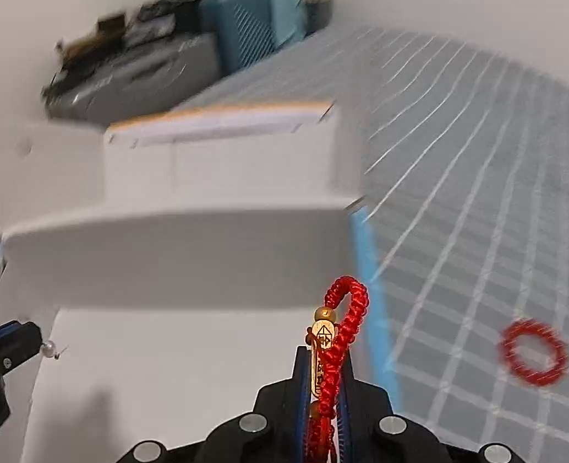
Question: From the camera's point of view, is point x=377, y=311 more than 37 cm away? Return JSON.
Answer: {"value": false}

Question: Let me know whether point x=327, y=243 is farther from the camera than 50 cm. Return JSON.
Answer: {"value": false}

Question: What's the front-to-back distance from point x=398, y=187 to point x=125, y=111, relative to the camera, in centimetres? No need to be exact. Return JSON.
Answer: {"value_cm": 25}

Question: Which one is deeper in the image, point x=269, y=144 or point x=370, y=392? Return JSON.
Answer: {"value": "point x=269, y=144"}

Question: Let me check the distance from point x=125, y=111 to point x=377, y=311. Report lengths in centimetres. No need to be exact. Return JSON.
Answer: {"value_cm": 75}

Question: Camera distance of point x=275, y=237, in centimetres? No need to be exact. Return JSON.
Answer: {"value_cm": 24}

